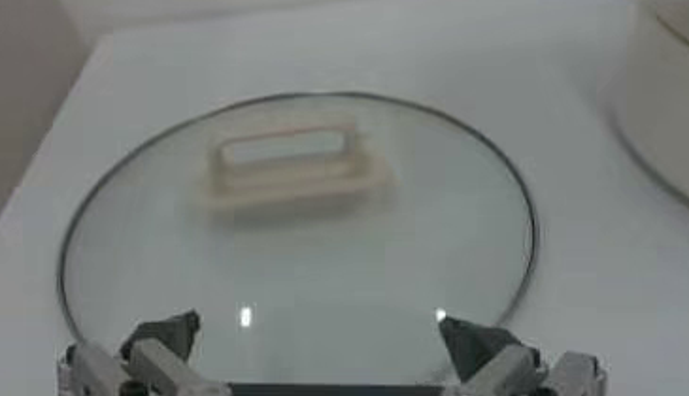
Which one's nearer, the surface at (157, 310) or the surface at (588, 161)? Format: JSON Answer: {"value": "surface at (157, 310)"}
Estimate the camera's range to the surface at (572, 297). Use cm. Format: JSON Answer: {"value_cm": 32.0}
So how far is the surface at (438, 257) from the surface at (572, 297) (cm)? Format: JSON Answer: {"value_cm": 7.0}
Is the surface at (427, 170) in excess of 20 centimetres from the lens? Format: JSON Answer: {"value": true}
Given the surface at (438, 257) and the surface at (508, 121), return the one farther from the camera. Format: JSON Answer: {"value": "surface at (508, 121)"}
